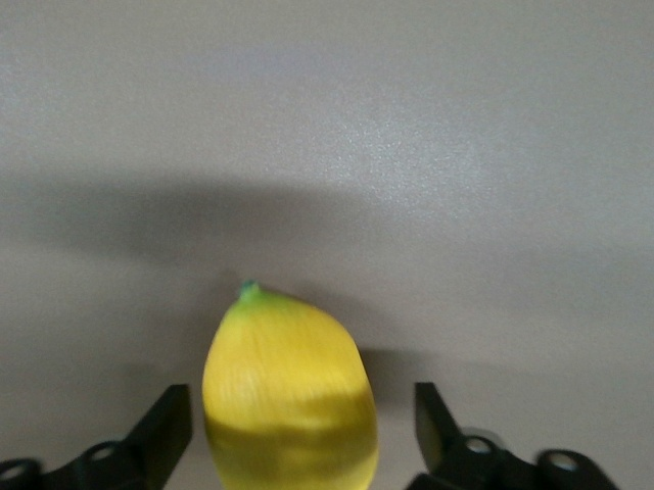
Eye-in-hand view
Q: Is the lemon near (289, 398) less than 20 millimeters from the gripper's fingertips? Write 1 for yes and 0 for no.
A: 0
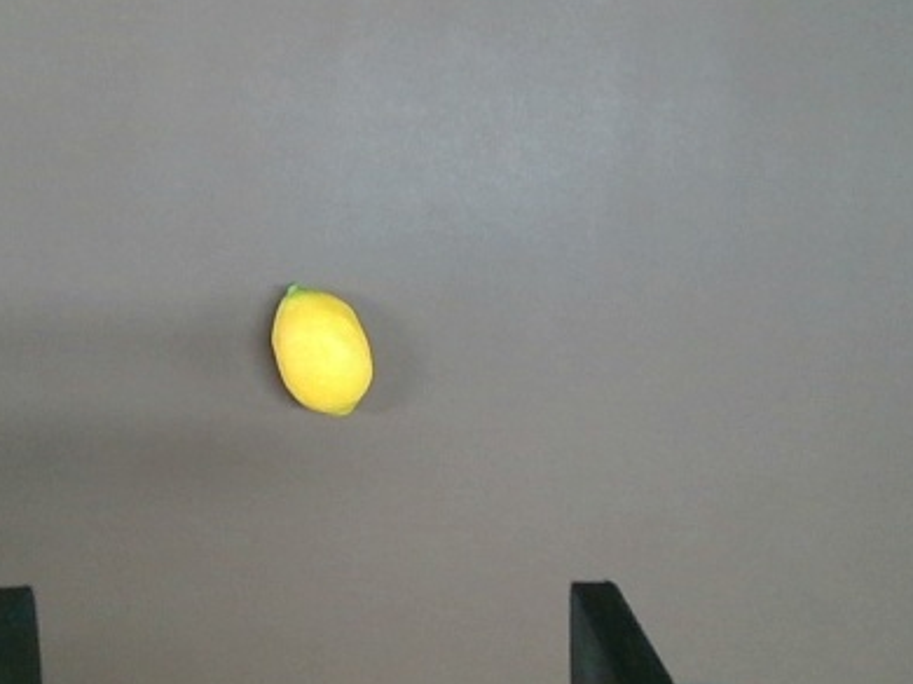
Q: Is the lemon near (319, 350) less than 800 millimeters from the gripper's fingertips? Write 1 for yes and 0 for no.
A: 1
